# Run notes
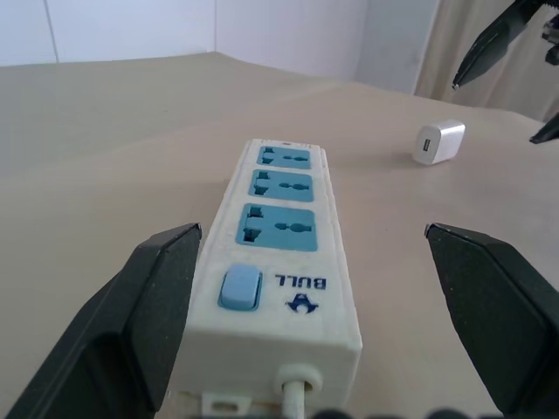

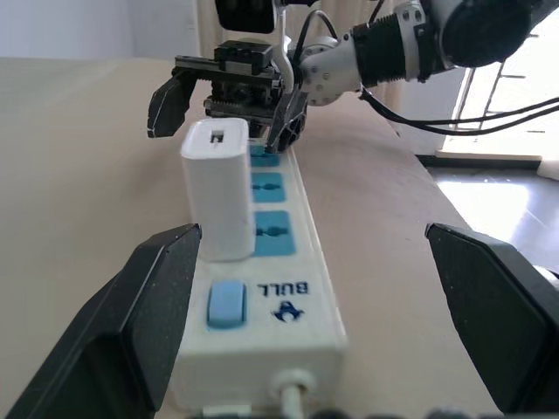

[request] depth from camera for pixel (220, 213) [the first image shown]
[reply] 14.3 centimetres, roughly.
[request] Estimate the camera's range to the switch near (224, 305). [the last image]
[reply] Its depth is about 11.7 centimetres.
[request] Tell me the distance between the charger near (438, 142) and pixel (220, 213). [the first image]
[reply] It comes to 23.3 centimetres.
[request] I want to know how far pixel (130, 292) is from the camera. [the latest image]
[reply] Roughly 6.4 centimetres from the viewpoint.
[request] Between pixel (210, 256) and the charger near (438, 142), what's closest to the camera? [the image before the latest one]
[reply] Pixel (210, 256), by the look of it.
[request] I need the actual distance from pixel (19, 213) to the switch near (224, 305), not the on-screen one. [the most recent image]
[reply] roughly 18.5 centimetres
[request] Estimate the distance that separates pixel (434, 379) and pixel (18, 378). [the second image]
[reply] 15.9 centimetres
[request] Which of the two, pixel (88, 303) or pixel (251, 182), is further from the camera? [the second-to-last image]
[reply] It would be pixel (251, 182).
